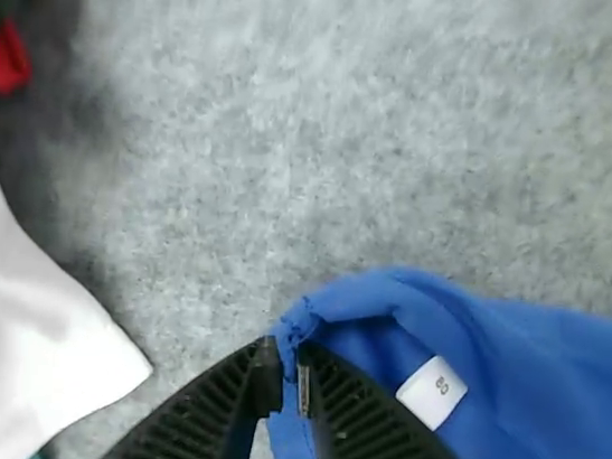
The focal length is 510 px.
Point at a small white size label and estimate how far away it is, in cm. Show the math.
Location: (434, 391)
Endpoints: (415, 373), (453, 411)
Apparent size = √((453 − 415)² + (411 − 373)²) = 54 px
Physical size ≈ 1.4 cm
Distance from the camera = focal length × physical size / apparent size = 510 × 1.4 / 54 = 13.2 cm
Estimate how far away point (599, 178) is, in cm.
13.0
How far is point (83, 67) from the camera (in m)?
0.13
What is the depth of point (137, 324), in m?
0.14
